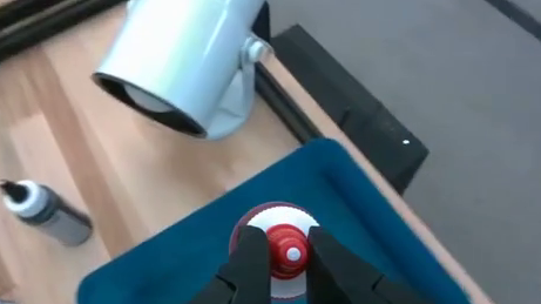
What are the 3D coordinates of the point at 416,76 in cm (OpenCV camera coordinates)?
(57.3, -29.5, 156.1)

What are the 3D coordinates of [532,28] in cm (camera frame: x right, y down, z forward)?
(108.7, -51.0, 167.4)

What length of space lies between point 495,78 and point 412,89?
0.333 metres

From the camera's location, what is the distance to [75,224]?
1.116ft

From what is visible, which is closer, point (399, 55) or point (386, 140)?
point (386, 140)

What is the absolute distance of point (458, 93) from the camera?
1521 mm

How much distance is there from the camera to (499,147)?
1405 millimetres

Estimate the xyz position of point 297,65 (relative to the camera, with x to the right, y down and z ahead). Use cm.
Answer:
(6.1, -20.0, 90.2)

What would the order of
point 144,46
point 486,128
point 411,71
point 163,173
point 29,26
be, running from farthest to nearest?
point 411,71 > point 486,128 > point 29,26 > point 163,173 > point 144,46

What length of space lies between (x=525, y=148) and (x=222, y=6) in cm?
144.5

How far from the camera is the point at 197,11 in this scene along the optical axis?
30.2 centimetres

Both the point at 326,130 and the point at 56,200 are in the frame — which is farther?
the point at 326,130

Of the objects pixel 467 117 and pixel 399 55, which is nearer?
pixel 467 117

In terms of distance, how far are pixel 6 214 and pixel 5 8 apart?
0.290m

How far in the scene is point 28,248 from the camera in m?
0.363

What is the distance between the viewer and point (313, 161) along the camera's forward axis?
365 mm

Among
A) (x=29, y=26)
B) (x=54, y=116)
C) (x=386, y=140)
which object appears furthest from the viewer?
(x=386, y=140)

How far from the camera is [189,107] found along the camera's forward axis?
30.0 cm

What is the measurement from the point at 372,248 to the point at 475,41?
5.186 ft

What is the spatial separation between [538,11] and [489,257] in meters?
1.150

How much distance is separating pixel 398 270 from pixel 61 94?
425 millimetres

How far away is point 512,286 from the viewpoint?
1172 millimetres

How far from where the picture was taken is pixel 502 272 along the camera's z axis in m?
1.193
